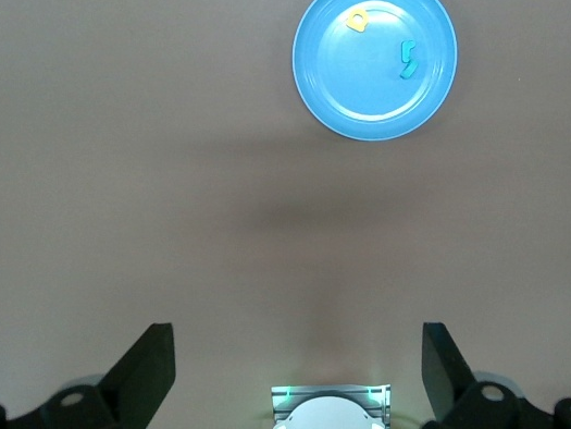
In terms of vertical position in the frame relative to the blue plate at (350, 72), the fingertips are further down.
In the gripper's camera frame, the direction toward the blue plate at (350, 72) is up.
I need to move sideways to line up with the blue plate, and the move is 1.6 inches right.
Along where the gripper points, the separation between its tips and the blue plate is 14.9 inches.
